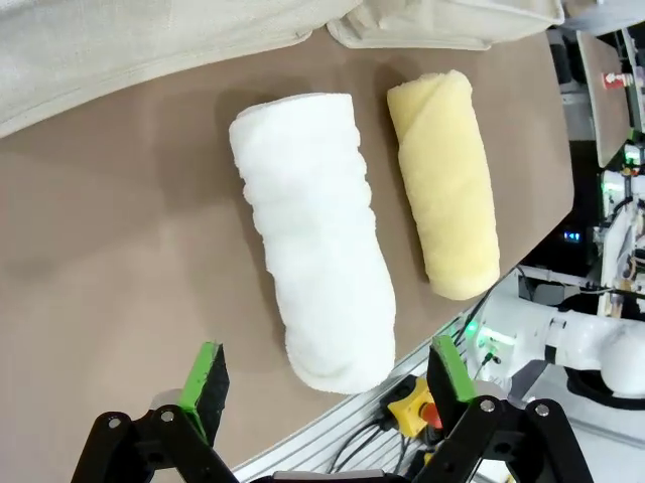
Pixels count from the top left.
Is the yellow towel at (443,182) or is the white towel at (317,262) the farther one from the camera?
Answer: the yellow towel
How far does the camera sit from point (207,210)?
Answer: 0.246 metres
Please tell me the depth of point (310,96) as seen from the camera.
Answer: 0.209 metres
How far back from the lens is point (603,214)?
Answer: 1.316 metres
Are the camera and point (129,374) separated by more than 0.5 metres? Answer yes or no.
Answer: no
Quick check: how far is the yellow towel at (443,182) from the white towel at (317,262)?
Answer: 0.146 metres
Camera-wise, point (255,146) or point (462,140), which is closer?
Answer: point (255,146)
